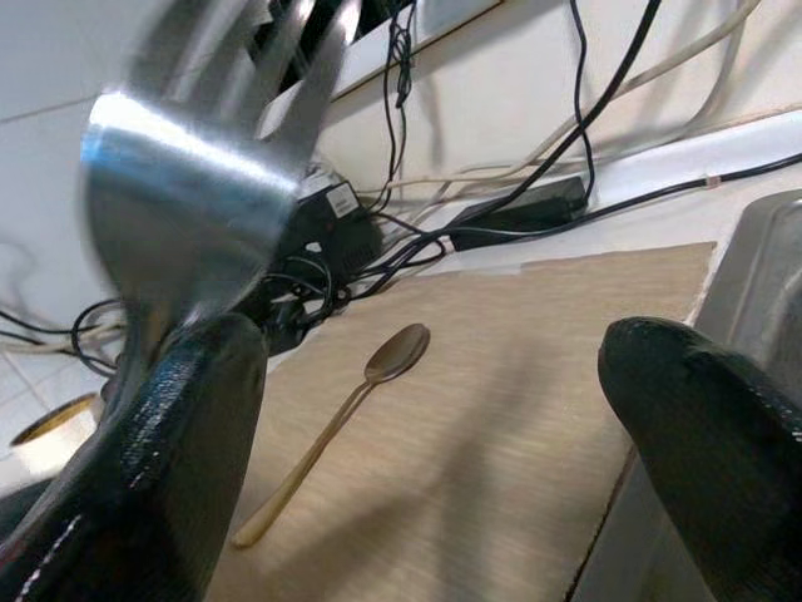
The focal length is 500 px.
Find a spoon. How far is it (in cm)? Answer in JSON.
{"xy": [345, 419], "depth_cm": 31.7}
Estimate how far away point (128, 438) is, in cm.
6.1
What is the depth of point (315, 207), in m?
0.60
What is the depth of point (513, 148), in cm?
50.7
